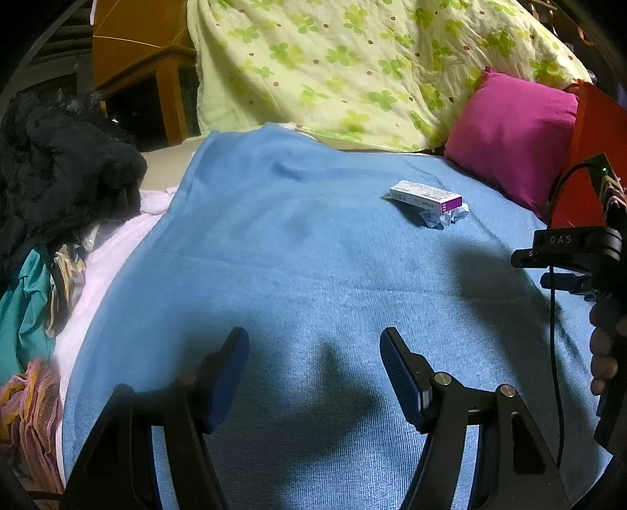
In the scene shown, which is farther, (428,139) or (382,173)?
(428,139)

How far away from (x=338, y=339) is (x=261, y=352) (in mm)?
61

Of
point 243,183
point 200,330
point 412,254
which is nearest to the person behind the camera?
point 200,330

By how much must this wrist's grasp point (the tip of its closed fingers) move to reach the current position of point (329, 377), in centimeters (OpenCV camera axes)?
(1.2, 4.3, 3.0)

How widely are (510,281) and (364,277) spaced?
0.579ft

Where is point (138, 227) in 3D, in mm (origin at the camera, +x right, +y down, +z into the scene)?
(-337, -80, 372)

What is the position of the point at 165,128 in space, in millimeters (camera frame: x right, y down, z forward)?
(-518, -493, 620)

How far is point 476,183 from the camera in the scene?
426mm

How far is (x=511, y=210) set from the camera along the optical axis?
1.091ft

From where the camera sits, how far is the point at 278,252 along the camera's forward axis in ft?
0.885

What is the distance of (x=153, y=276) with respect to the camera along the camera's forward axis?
0.809 ft

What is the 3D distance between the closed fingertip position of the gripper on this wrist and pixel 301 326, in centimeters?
6.6

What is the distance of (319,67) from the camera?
0.629m

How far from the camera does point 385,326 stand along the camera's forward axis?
0.191 meters

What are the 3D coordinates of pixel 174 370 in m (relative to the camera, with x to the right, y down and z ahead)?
(-0.113, 0.083, 0.160)

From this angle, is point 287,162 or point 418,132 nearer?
point 287,162

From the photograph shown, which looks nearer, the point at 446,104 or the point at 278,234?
the point at 278,234

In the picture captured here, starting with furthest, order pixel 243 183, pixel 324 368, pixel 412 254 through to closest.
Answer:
pixel 243 183 > pixel 412 254 > pixel 324 368

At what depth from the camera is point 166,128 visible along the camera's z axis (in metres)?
0.621

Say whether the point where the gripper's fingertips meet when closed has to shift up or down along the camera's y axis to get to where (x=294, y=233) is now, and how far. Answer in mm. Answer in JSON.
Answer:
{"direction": "up", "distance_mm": 79}

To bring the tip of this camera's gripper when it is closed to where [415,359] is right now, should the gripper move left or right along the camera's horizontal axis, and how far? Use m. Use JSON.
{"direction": "right", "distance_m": 0.042}

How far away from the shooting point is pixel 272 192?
1.290 ft

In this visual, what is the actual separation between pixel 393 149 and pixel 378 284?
0.601 meters

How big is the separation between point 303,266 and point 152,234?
0.266 m

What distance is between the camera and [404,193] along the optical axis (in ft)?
0.995

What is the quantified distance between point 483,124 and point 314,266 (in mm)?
555

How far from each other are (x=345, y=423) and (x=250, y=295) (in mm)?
142
